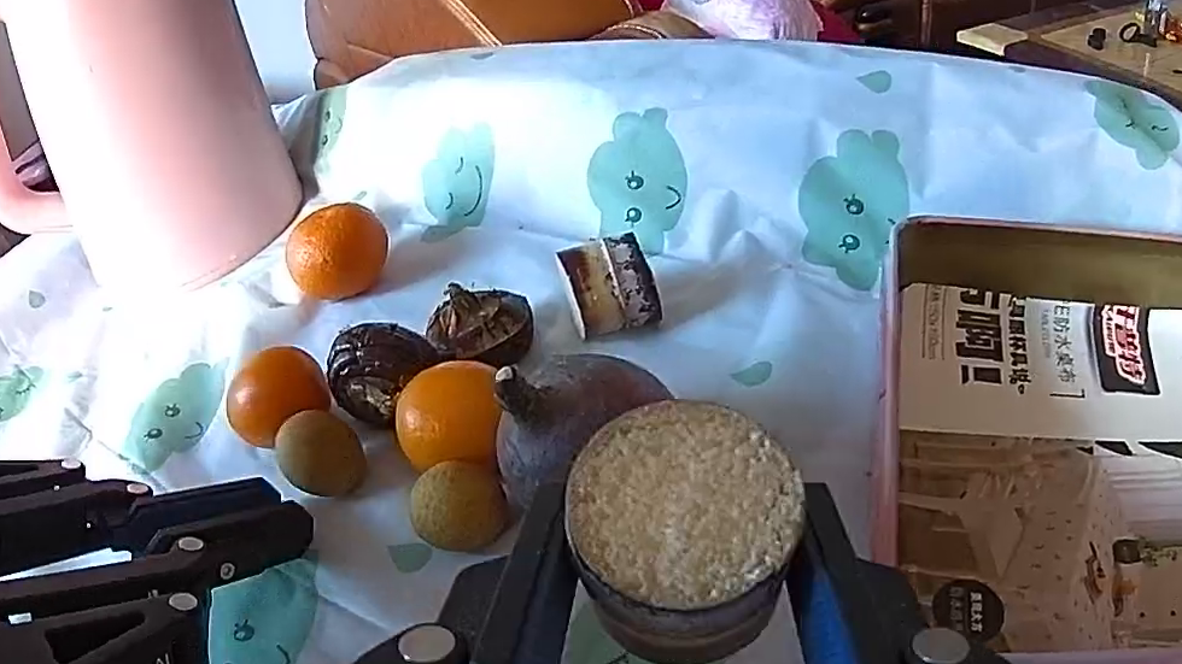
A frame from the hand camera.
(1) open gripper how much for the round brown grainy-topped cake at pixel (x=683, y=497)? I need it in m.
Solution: 0.033 metres.
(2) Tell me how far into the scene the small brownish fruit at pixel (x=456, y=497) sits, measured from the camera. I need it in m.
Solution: 0.189 metres.
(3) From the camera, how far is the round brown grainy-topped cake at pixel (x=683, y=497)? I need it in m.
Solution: 0.100 metres.
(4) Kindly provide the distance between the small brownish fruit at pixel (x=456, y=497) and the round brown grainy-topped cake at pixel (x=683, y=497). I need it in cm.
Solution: 10.9 centimetres.
